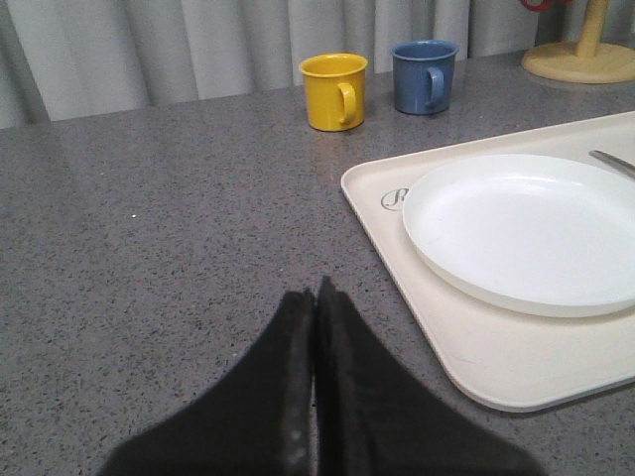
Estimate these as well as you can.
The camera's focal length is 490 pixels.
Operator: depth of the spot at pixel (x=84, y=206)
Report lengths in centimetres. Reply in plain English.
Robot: The spot at pixel (x=84, y=206) is at a depth of 46.3 cm.
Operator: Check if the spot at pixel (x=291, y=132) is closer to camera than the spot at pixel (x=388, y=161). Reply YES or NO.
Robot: NO.
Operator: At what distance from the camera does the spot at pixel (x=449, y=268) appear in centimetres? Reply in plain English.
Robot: The distance between the lens and the spot at pixel (x=449, y=268) is 32.2 cm.
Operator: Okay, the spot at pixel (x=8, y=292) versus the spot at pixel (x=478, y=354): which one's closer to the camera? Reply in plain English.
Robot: Comparing the spot at pixel (x=8, y=292) and the spot at pixel (x=478, y=354), the smaller distance from the camera belongs to the spot at pixel (x=478, y=354).
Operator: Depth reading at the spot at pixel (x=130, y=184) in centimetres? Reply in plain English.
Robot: The range from the camera to the spot at pixel (x=130, y=184) is 49.2 cm.
